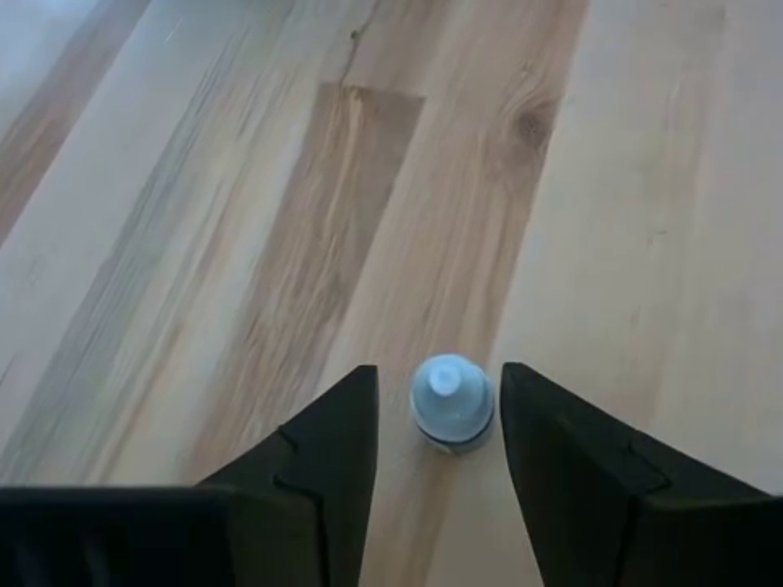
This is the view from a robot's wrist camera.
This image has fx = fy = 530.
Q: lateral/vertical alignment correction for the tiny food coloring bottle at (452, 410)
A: 0.1 inches right, 0.4 inches down.
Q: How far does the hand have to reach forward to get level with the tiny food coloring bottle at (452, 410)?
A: 0.3 inches.
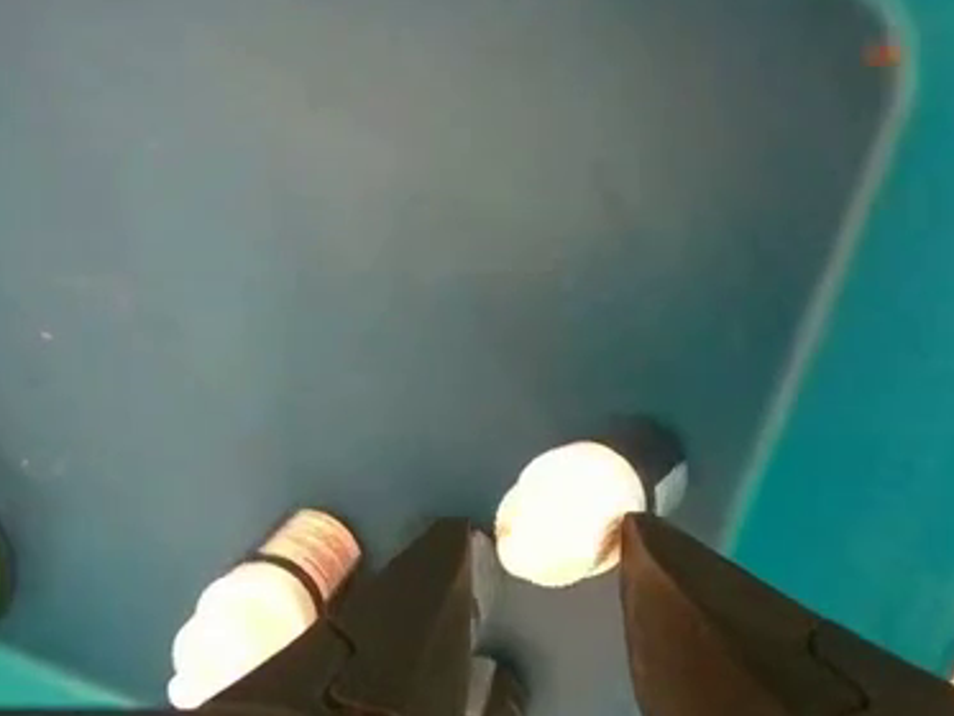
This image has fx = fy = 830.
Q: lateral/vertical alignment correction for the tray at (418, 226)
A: 0.8 inches left, 1.4 inches up.
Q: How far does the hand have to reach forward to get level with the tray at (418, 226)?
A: 1.8 inches.
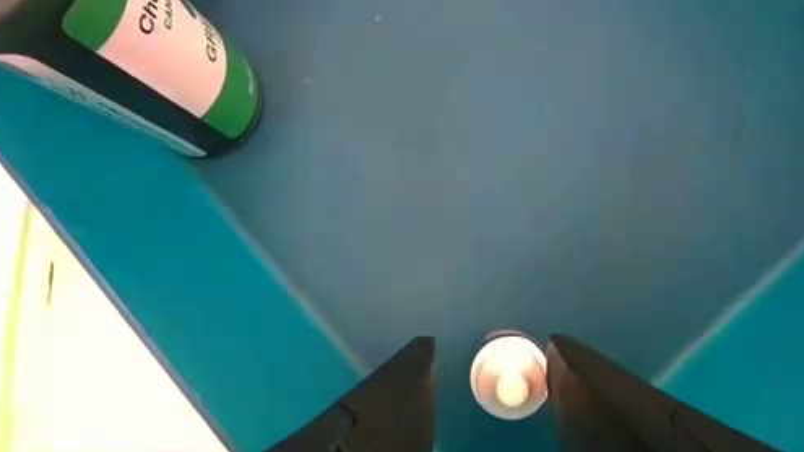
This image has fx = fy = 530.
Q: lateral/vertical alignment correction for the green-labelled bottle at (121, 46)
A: 2.9 inches left, 2.4 inches up.
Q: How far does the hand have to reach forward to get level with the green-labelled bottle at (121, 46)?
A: 0.6 inches.
